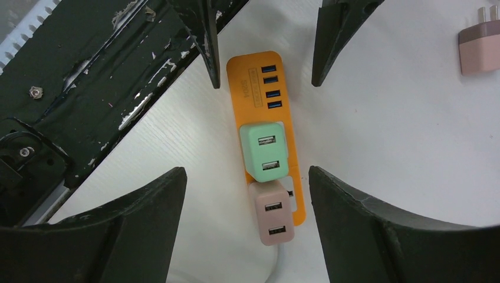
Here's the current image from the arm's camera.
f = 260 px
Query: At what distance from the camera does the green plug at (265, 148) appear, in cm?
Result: 17.7
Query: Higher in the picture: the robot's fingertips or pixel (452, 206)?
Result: the robot's fingertips
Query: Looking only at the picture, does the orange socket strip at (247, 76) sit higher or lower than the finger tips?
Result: higher
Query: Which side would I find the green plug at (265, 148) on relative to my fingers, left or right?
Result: right
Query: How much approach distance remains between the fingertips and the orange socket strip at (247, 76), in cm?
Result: 10.0
